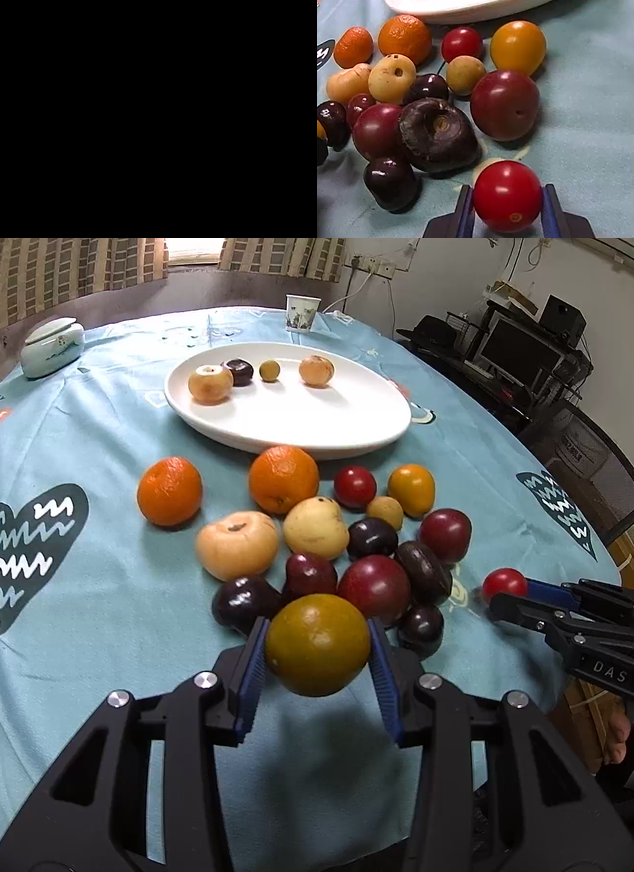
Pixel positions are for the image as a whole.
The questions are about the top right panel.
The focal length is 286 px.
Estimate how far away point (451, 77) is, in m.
0.185
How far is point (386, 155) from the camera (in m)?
0.153
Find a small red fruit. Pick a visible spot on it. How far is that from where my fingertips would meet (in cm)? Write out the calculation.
Where the fingertips would meet: pixel (511, 200), depth ~ 12.9 cm
Small red fruit: pixel (507, 202), depth ~ 10.8 cm
Ahead = object depth - fingertip depth = 10.8 - 12.9 = -2.1 cm
Right of the fingertips ~ -0.2 cm
Down from the fingertips ~ -0.5 cm
Distance = sqrt(ahead**2 + right**2 + down**2) = sqrt((-2.1)**2 + (-0.2)**2 + (-0.5)**2) = 2.2 cm
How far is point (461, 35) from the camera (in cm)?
20.3
